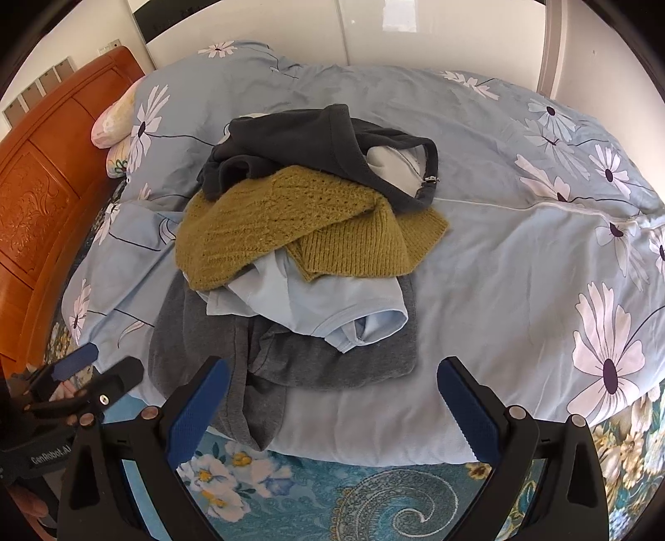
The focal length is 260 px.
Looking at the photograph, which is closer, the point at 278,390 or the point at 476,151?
the point at 278,390

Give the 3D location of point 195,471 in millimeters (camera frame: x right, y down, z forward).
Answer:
(-188, 259, 250)

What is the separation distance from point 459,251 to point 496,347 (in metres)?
0.13

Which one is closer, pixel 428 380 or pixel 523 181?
pixel 428 380

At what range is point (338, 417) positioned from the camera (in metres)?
0.23

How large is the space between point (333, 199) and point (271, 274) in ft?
0.32

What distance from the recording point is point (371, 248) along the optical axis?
0.814 ft

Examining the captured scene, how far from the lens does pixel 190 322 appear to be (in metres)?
0.28

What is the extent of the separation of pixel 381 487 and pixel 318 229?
0.29m

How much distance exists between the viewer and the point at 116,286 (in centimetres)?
34.1

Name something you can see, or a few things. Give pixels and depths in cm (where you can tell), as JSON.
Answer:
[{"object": "pale blue shirt", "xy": [324, 304], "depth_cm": 24.9}, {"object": "teal floral bedsheet", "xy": [374, 500], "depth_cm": 20.9}, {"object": "mustard knit sweater", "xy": [270, 225]}, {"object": "grey sweatshirt", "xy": [199, 333], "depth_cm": 27.0}, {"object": "orange wooden headboard", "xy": [45, 196]}, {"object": "dark charcoal garment", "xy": [291, 142]}]

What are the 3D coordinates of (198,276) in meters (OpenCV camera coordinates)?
(-0.144, -0.012, 0.253)

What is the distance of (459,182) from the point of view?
35.0 centimetres

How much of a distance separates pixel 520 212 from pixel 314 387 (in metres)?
0.38

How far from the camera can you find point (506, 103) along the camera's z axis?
44.0cm

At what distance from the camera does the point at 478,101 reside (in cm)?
46.4

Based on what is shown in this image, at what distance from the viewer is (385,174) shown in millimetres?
293

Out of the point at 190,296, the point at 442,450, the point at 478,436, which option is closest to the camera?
the point at 478,436
